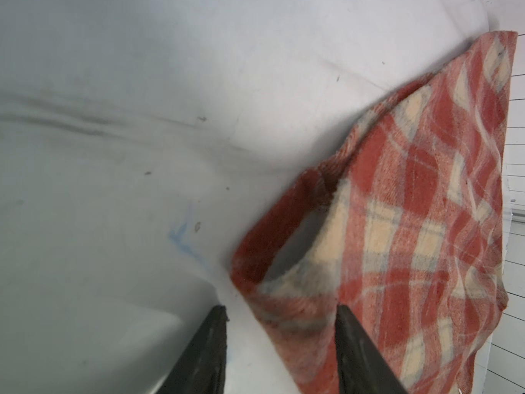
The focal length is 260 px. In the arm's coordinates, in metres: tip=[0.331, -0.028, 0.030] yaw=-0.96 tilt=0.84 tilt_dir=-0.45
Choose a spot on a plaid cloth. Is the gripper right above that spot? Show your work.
Plaid cloth: pixel (402, 256)
Where the gripper would land: (261, 309)
Offset right in the picture: about 0.143 m
Offset up in the picture: about -0.022 m (as if seen from straight overhead; perspective puts the point's pixel above the landing spot)
Picture right, in the arm's axes = (cos(yaw), sin(yaw)) = (cos(-0.96), sin(-0.96)) = (0.574, -0.819)
Picture up, in the arm's axes = (-sin(yaw), cos(yaw)) = (0.819, 0.574)
Move = offset right * picture right + offset up * picture up = 0.143 * (0.574, -0.819) + (-0.022) * (0.819, 0.574) = (0.064, -0.130) m
Goal = tip + move = (0.331, -0.028) + (0.064, -0.130) = (0.395, -0.158) m
Length of the move = sqrt(0.064^2 + (-0.130)^2) = 0.145 m
Lined up (within 0.02 m)? 0.145 >= 0.02, so no
